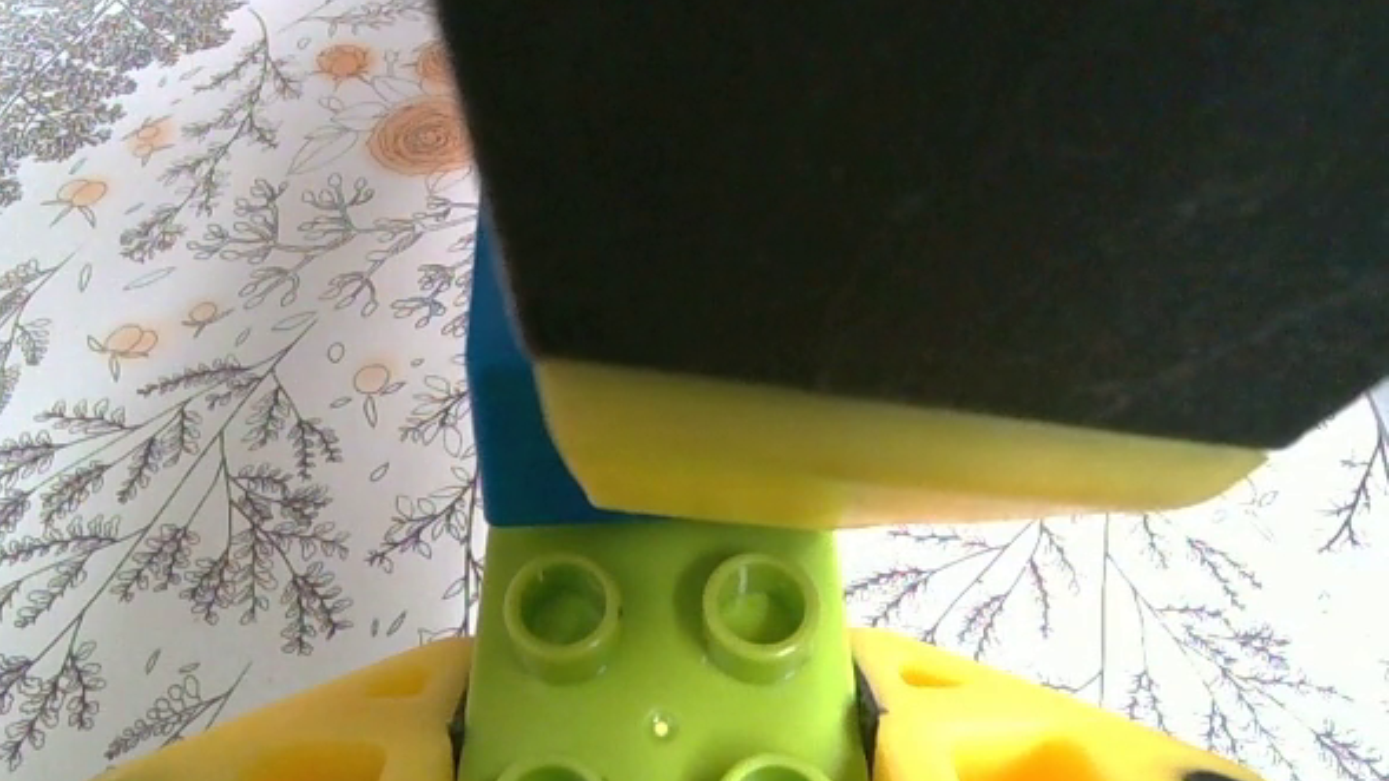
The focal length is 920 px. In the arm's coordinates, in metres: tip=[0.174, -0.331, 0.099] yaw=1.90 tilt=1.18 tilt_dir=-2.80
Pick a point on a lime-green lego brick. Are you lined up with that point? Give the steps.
Lime-green lego brick: at (659, 685)
Spot straight below the gripper: (660, 682)
Error right in the picture ≈ 0.001 m
Error up in the picture ≈ -0.008 m
Picture right, in the arm's axes = (cos(yaw), sin(yaw)) = (cos(1.90), sin(1.90)) = (-0.323, 0.946)
Picture up, in the arm's axes = (-sin(yaw), cos(yaw)) = (-0.946, -0.323)
Move = error right * picture right + error up * picture up = 0.001 * (-0.323, 0.946) + (-0.008) * (-0.946, -0.323) = (0.007, 0.004) m
New position = tip + move = (0.174, -0.331) + (0.007, 0.004) = (0.181, -0.327) m
Distance to move = sqrt(0.007^2 + 0.004^2) = 0.008 m
Lined up (within 0.02 m)? 0.008 < 0.02, so yes
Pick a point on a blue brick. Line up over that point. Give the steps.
Blue brick: at (512, 428)
Spot straight below the gripper: (660, 682)
Error right in the picture ≈ -0.009 m
Error up in the picture ≈ 0.006 m
Picture right, in the arm's axes = (cos(yaw), sin(yaw)) = (cos(1.90), sin(1.90)) = (-0.323, 0.946)
Picture up, in the arm's axes = (-sin(yaw), cos(yaw)) = (-0.946, -0.323)
Move = error right * picture right + error up * picture up = -0.009 * (-0.323, 0.946) + 0.006 * (-0.946, -0.323) = (-0.003, -0.010) m
New position = tip + move = (0.174, -0.331) + (-0.003, -0.010) = (0.171, -0.341) m
Distance to move = sqrt((-0.003)^2 + (-0.010)^2) = 0.010 m
Lined up to begin with (within 0.02 m)? 0.010 < 0.02, so yes
